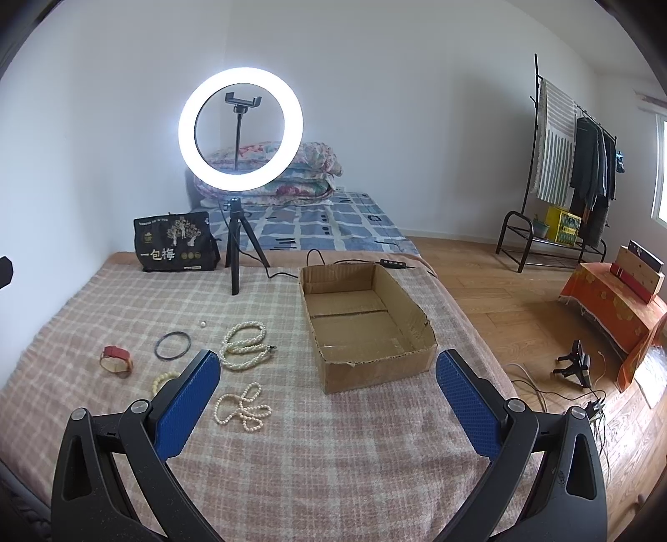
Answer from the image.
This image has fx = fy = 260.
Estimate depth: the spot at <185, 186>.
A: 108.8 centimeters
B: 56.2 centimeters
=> A
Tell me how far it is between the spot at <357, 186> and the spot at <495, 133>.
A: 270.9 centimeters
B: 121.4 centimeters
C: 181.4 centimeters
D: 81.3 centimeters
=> B
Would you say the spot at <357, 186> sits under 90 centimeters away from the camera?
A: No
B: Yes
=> A
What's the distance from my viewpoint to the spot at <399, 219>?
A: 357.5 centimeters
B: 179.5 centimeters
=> B
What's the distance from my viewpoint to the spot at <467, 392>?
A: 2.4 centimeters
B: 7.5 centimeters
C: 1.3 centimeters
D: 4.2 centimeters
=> B
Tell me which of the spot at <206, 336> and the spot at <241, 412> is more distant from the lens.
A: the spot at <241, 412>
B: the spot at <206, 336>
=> B
